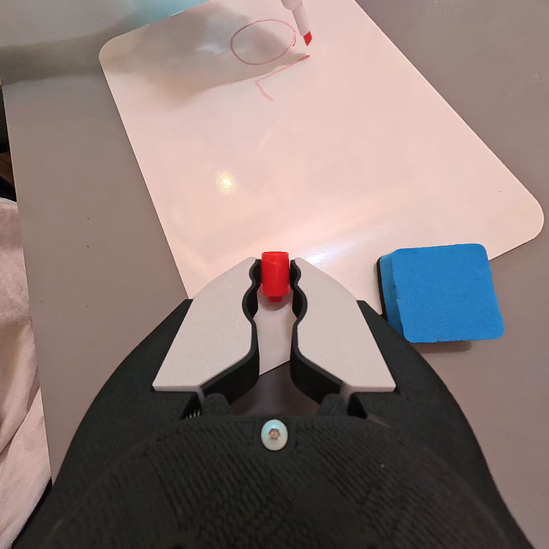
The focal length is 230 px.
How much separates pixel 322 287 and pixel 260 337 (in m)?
0.057

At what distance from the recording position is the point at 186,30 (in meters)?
0.213

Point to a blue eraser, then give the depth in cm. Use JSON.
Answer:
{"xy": [439, 292], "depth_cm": 11.8}

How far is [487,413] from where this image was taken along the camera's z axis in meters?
0.123

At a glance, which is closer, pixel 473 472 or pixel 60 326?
pixel 473 472

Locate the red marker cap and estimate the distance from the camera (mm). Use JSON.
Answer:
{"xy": [274, 276], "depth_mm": 124}

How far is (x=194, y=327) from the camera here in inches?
3.21

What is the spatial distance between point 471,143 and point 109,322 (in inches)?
10.89

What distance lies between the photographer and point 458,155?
16.3 centimetres

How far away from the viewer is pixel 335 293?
0.099m

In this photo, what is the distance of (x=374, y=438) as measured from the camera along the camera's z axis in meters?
0.049

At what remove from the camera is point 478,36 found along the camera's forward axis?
0.191 meters

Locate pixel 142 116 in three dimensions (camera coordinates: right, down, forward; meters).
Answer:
(-0.108, -0.130, 0.189)

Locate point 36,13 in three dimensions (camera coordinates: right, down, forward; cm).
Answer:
(-24.1, -26.4, 23.3)

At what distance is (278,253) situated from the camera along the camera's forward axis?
4.92 inches

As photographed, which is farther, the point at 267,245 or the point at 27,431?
the point at 27,431

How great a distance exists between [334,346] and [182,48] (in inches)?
11.07

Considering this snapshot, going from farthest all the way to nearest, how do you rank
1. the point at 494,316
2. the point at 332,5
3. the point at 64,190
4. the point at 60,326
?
the point at 332,5
the point at 64,190
the point at 60,326
the point at 494,316

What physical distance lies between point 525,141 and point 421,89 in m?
0.083
